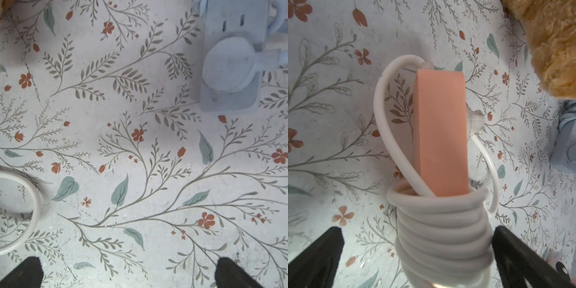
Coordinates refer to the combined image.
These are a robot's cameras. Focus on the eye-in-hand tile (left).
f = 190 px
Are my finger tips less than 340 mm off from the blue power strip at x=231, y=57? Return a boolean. True
